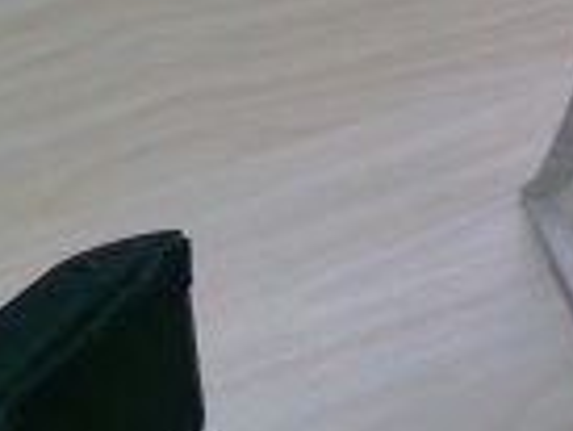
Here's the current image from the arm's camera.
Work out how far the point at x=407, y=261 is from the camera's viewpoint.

29.7 centimetres

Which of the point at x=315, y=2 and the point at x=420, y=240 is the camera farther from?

The point at x=315, y=2

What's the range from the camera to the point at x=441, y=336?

28.2 centimetres

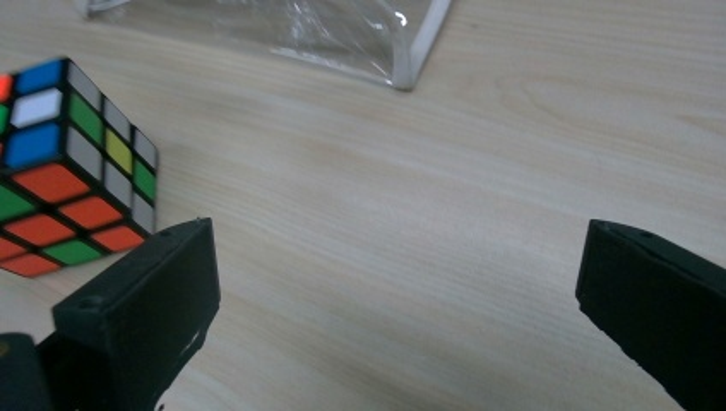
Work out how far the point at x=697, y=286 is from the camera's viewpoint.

6.0 centimetres

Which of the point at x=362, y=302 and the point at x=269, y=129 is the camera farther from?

The point at x=269, y=129

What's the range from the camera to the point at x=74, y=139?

12.5 centimetres

